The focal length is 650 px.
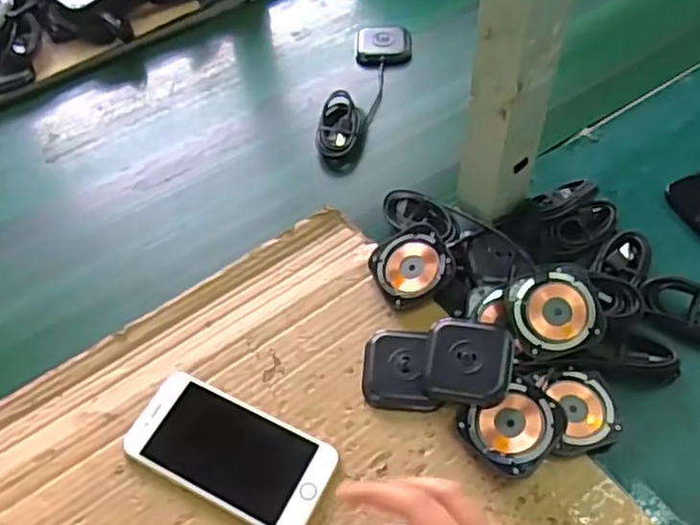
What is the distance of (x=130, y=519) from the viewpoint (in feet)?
1.36

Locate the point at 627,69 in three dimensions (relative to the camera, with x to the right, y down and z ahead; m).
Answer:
(0.288, -0.201, 0.680)

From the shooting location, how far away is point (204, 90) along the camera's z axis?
27.00 inches

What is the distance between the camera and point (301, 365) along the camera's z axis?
47.5 cm

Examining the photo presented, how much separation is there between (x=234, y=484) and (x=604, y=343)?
0.893ft

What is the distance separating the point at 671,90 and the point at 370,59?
308 millimetres

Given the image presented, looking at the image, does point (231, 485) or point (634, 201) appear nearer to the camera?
point (231, 485)

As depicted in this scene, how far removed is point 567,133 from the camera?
0.62 meters

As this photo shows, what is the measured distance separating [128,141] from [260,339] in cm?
28.3

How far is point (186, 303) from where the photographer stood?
0.52m

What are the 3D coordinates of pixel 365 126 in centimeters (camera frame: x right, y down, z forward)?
(1.6, -13.3, 64.3)

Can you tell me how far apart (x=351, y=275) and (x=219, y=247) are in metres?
0.14

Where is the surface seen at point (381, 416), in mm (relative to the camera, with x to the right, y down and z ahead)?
(21, 106, 449)

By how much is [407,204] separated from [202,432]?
245mm

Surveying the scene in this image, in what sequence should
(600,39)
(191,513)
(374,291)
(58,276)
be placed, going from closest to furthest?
(191,513), (374,291), (58,276), (600,39)

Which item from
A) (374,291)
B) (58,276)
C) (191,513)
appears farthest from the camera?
(58,276)

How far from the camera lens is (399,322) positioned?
490 mm

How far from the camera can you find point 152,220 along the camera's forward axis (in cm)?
59.1

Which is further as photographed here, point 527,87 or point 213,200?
point 213,200

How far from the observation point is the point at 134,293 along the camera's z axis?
55.9 cm

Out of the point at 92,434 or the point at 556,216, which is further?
the point at 556,216

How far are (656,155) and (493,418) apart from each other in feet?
1.01

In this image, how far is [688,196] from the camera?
0.55 metres
